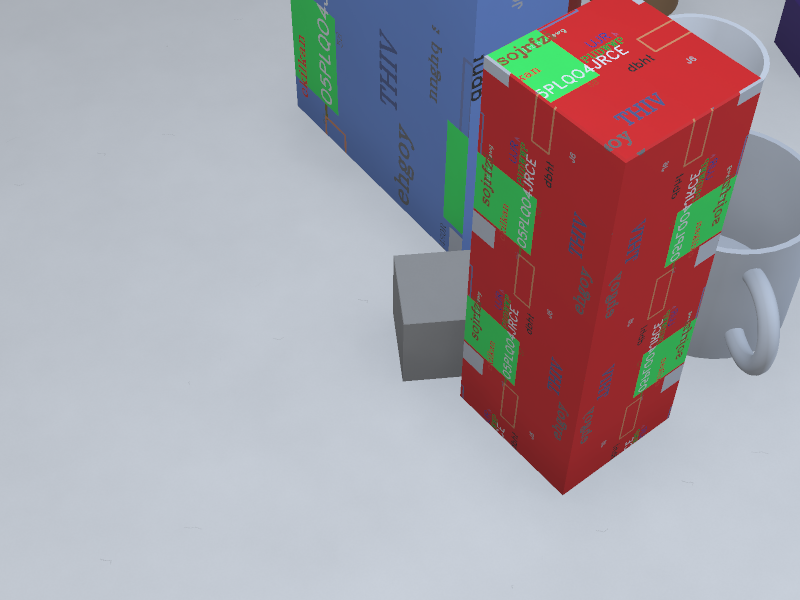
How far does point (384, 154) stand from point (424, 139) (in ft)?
0.169

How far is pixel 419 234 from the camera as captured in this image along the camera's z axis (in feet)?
2.339

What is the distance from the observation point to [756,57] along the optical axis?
2.270 feet

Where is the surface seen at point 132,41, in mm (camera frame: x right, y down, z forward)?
(-171, -165, 823)

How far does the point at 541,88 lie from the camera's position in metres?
0.466

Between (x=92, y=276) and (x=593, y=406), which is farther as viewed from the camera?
(x=92, y=276)

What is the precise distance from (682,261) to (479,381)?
13.0cm

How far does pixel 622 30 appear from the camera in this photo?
0.489 meters

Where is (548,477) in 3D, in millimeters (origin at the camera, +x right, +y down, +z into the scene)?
(70, 83, 605)

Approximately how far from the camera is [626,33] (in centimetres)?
48.8

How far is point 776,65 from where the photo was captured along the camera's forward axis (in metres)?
0.812

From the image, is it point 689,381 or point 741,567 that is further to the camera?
point 689,381

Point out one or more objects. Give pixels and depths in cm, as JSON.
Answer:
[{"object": "box", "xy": [596, 227], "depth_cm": 47.5}]

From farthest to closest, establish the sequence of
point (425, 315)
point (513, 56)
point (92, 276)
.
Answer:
point (92, 276), point (425, 315), point (513, 56)

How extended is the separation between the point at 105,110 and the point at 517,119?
1.227 ft

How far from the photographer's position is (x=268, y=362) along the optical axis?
2.143ft

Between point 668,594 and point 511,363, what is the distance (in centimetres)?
12.3

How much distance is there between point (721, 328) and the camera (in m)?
0.638
